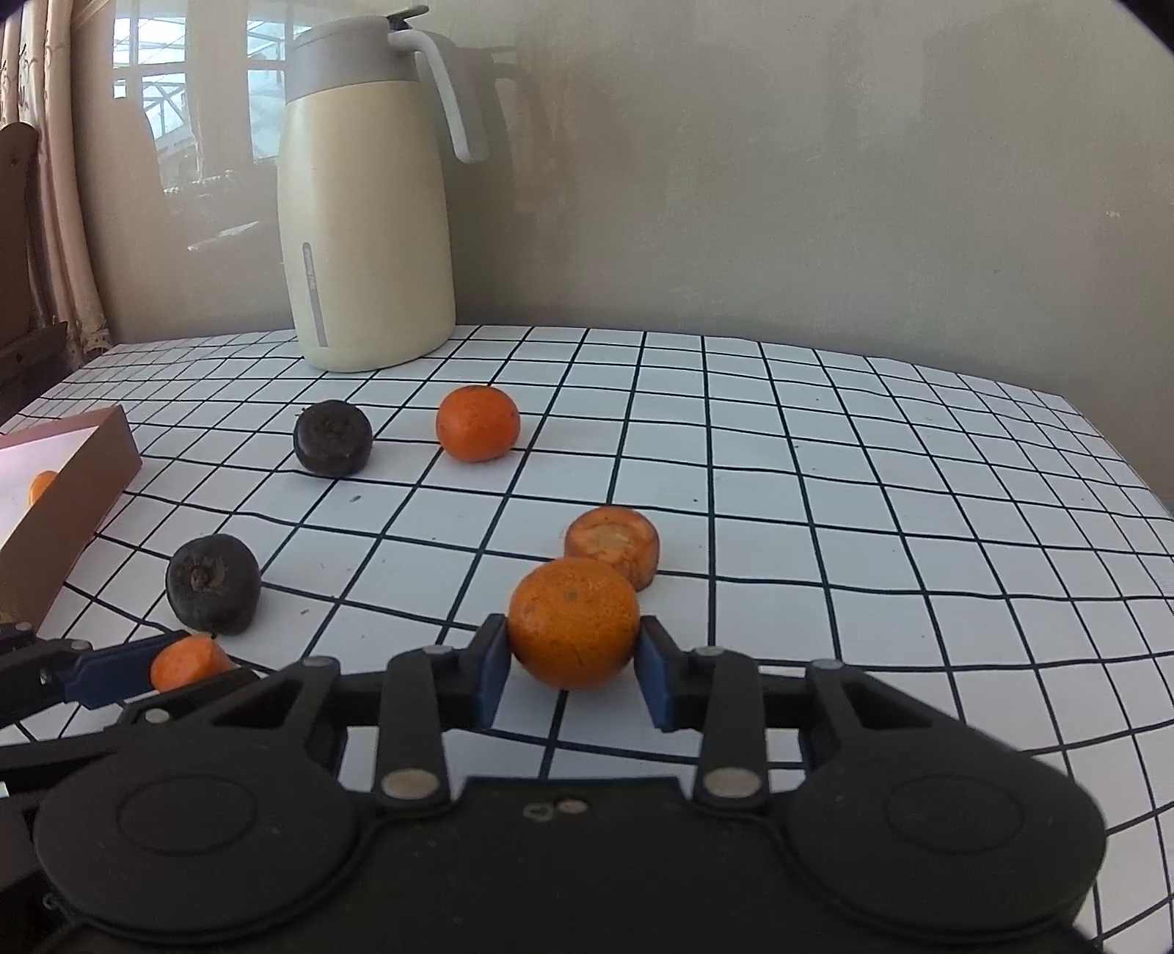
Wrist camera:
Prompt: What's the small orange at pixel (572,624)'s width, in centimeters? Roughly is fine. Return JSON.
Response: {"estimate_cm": 3}

